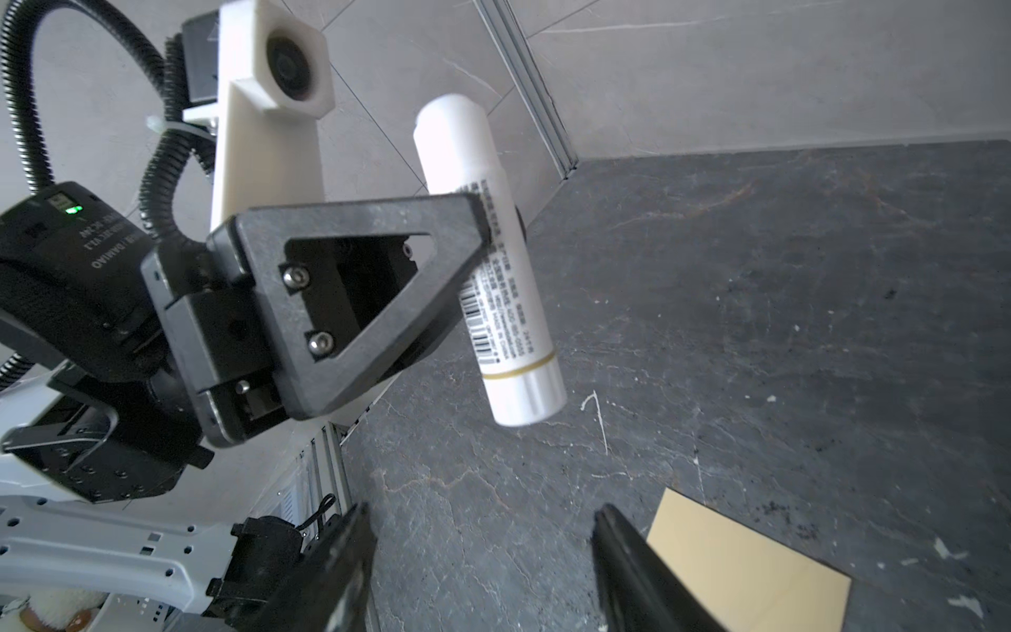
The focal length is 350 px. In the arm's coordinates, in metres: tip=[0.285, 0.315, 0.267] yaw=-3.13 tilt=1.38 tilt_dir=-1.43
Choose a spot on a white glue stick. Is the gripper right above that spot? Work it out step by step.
White glue stick: at (492, 263)
Where the gripper would land: below the picture
Gap right in the picture ≈ 0.028 m
Gap up in the picture ≈ 0.047 m
Picture right, in the arm's axes = (cos(yaw), sin(yaw)) = (cos(-3.13), sin(-3.13)) = (-1.000, -0.012)
Picture up, in the arm's axes = (-sin(yaw), cos(yaw)) = (0.012, -1.000)
Move = gap right * picture right + gap up * picture up = 0.028 * (-1.000, -0.012) + 0.047 * (0.012, -1.000) = (-0.027, -0.047) m
Goal = tip + move = (0.285, 0.315) + (-0.027, -0.047) = (0.258, 0.268) m
Distance to move = sqrt((-0.027)^2 + (-0.047)^2) = 0.054 m
Lined up (within 0.02 m)? 0.054 >= 0.02, so no
